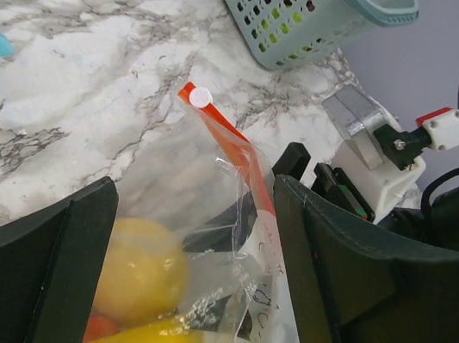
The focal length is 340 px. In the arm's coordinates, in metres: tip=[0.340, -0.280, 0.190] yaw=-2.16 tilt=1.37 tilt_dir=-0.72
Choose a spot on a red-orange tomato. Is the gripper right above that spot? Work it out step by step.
Red-orange tomato: pixel (99, 323)
Going straight down, the gripper lands at: (87, 242)
Gap right in the picture ≈ 0.000 m
Gap up in the picture ≈ -0.059 m
Picture right, in the arm's axes = (cos(yaw), sin(yaw)) = (cos(-2.16), sin(-2.16)) = (-0.556, -0.831)
Picture up, in the arm's axes = (-sin(yaw), cos(yaw)) = (0.831, -0.556)
Move = gap right × picture right + gap up × picture up = 0.000 × (-0.556, -0.831) + (-0.059) × (0.831, -0.556) = (-0.049, 0.033) m
New position = tip + move = (0.340, -0.280) + (-0.049, 0.033) = (0.291, -0.247) m
Length of the move = √((-0.049)² + 0.033²) = 0.059 m
Lined up (within 0.02 m)? 0.059 ≥ 0.02, so no
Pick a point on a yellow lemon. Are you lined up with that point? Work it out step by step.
Yellow lemon: pixel (143, 280)
Going straight down, the gripper lands at: (87, 242)
Gap right in the picture ≈ 0.024 m
Gap up in the picture ≈ -0.034 m
Picture right, in the arm's axes = (cos(yaw), sin(yaw)) = (cos(-2.16), sin(-2.16)) = (-0.556, -0.831)
Picture up, in the arm's axes = (-sin(yaw), cos(yaw)) = (0.831, -0.556)
Move = gap right × picture right + gap up × picture up = 0.024 × (-0.556, -0.831) + (-0.034) × (0.831, -0.556) = (-0.042, -0.001) m
New position = tip + move = (0.340, -0.280) + (-0.042, -0.001) = (0.298, -0.281) m
Length of the move = √((-0.042)² + (-0.001)²) = 0.042 m
Lined up (within 0.02 m)? 0.042 ≥ 0.02, so no
